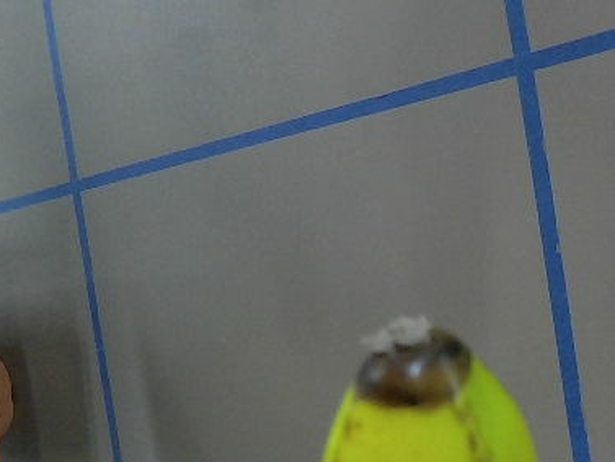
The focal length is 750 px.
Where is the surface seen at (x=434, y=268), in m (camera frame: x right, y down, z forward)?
(0.077, 0.023, 0.449)

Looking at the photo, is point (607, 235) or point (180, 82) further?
point (180, 82)

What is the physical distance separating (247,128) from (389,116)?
116mm

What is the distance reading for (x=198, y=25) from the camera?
55.4 cm

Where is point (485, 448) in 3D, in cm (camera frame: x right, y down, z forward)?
(2.5, 3.1, 10.5)

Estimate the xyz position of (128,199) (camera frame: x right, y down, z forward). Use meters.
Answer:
(-0.141, -0.024, 0.614)

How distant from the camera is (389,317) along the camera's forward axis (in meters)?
0.472

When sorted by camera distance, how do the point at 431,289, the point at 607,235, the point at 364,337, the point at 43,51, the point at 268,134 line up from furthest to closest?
the point at 43,51 → the point at 268,134 → the point at 364,337 → the point at 431,289 → the point at 607,235

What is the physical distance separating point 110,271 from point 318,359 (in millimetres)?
217

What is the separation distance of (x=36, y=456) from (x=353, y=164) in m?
0.443

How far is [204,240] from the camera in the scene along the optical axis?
1.855ft

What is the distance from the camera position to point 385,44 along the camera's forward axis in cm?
46.0

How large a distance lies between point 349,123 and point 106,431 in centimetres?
35.4

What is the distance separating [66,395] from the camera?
68.5 cm

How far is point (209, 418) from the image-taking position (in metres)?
0.577

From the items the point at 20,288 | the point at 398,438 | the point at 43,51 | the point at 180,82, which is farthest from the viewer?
the point at 20,288

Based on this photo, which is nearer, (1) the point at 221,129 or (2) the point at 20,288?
(1) the point at 221,129

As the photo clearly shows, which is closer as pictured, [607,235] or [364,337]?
[607,235]

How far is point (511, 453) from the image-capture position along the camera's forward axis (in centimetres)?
10.8

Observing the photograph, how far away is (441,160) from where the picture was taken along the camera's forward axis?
0.442 m

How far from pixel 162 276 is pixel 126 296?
4.7 centimetres

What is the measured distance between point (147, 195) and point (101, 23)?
14.2 centimetres

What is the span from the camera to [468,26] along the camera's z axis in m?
0.425
